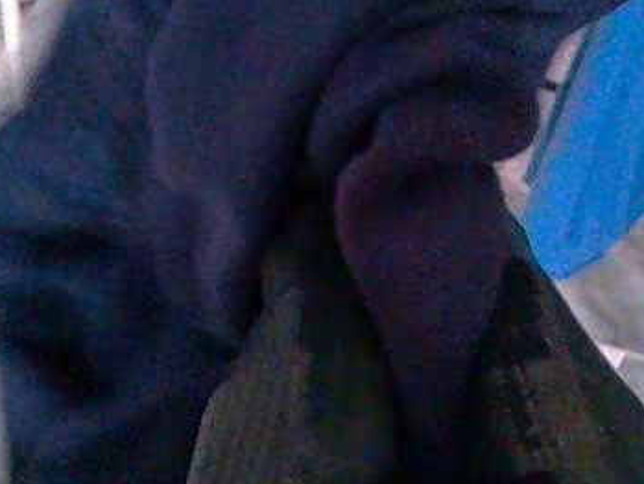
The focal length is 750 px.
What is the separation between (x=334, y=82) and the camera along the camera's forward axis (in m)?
0.07

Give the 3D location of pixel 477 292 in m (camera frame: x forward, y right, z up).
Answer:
(0.064, 0.013, -0.004)

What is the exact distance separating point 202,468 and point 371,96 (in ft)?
0.12

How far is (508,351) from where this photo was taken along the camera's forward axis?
0.06 meters

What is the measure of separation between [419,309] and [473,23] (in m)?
0.03

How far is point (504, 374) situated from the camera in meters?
0.06

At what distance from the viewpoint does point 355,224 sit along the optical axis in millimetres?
66

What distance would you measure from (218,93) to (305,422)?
0.04 m

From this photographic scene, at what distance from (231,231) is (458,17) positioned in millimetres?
34

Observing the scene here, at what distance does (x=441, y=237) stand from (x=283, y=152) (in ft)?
0.07

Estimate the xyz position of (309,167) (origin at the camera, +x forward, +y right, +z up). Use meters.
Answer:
(0.076, -0.001, 0.008)

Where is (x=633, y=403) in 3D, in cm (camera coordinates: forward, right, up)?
(6.3, 2.6, -1.3)

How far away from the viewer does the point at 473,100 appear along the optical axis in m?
0.07

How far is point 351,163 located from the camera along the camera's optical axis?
66 millimetres

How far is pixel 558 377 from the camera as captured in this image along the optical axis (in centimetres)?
6.0

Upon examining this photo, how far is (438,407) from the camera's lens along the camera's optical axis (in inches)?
2.51

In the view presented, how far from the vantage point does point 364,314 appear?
2.57 inches
